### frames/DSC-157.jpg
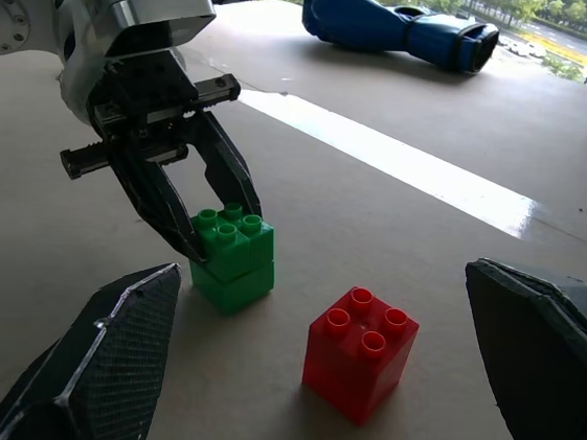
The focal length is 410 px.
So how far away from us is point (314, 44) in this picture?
667 millimetres
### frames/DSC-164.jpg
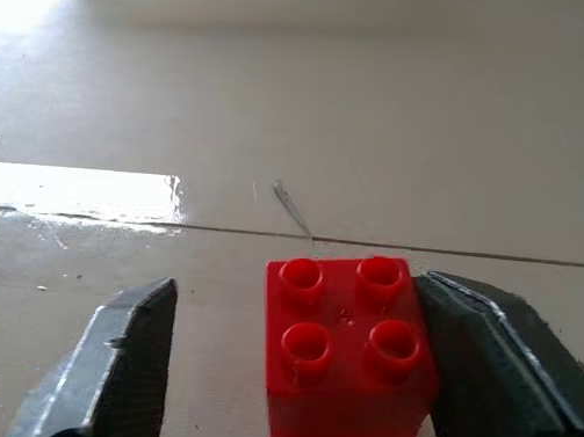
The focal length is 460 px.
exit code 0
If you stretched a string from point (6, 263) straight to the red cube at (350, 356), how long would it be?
118 millimetres
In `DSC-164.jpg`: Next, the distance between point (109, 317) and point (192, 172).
111 millimetres
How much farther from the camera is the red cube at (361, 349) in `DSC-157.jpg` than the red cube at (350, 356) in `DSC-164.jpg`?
59 millimetres
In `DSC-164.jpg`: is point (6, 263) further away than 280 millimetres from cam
no
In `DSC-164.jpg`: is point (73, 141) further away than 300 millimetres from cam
no
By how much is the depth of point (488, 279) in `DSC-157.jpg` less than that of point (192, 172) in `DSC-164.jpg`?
91 millimetres
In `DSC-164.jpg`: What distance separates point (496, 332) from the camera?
72 millimetres
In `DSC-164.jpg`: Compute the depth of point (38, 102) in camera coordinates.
212 millimetres
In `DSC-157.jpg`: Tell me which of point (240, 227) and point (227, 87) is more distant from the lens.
point (227, 87)
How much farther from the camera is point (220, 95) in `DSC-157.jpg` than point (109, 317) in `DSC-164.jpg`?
156 millimetres
